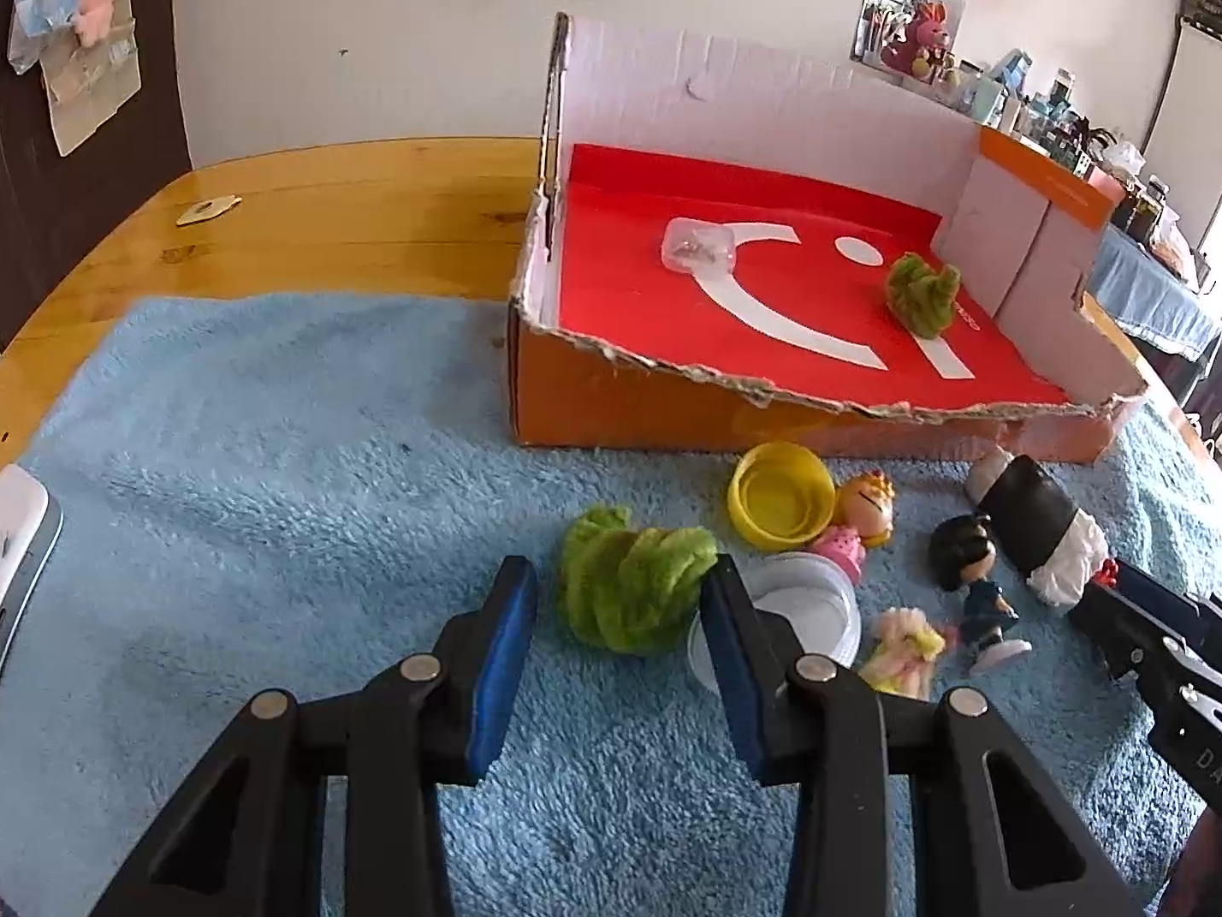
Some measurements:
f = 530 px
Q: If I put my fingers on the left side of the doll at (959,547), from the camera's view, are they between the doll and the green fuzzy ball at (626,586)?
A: yes
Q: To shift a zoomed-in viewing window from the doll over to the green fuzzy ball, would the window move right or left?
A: left
